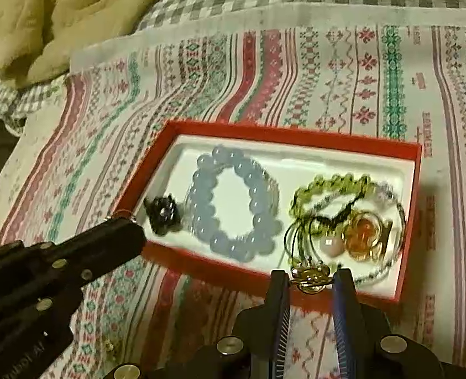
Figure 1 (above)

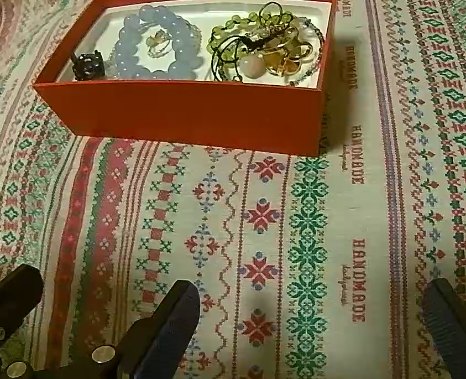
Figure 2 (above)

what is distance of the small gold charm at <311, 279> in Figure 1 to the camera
Close to 12cm.
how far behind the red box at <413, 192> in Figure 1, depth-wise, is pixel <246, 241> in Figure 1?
Pixel <246, 241> in Figure 1 is 4cm farther back.
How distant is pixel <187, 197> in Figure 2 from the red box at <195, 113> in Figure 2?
Roughly 5cm in a straight line.
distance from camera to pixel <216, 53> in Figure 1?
About 36cm.
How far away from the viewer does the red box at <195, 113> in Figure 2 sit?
18cm.
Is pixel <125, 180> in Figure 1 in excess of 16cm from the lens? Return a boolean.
true
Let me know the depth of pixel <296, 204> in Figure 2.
I'd say 17cm.
